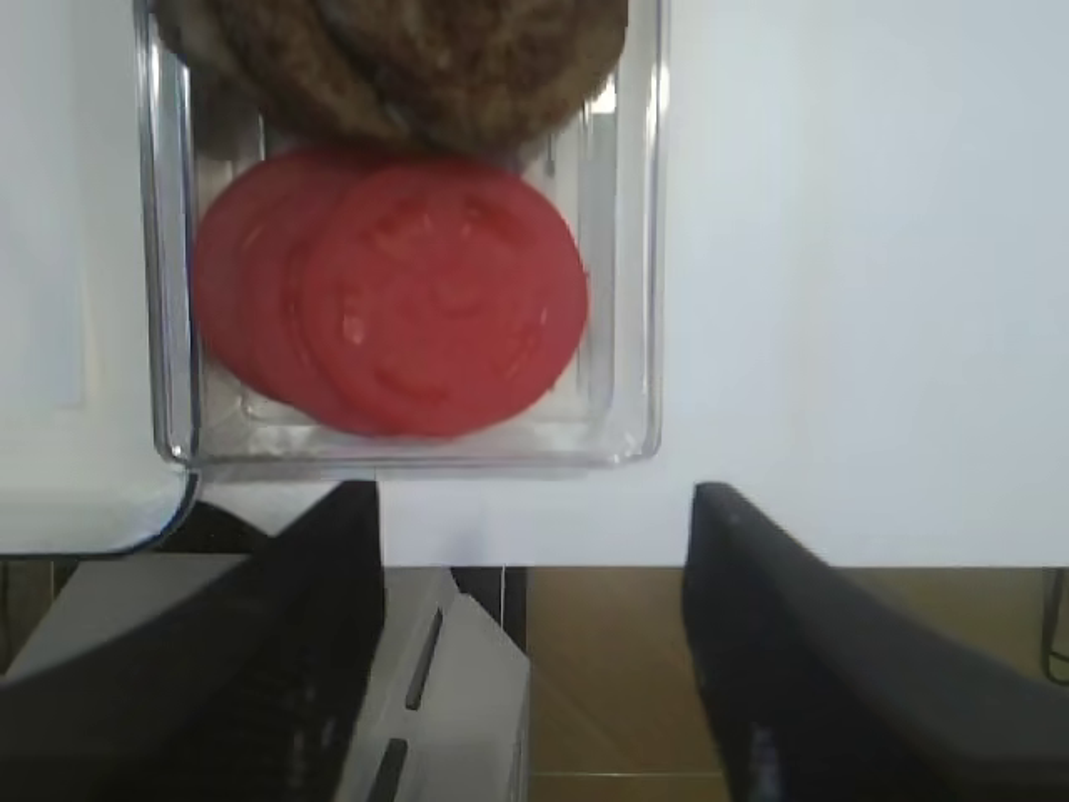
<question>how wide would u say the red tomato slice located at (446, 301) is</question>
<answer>0.078 metres.</answer>
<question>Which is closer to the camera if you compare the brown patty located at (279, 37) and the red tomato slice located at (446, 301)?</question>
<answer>The brown patty.</answer>
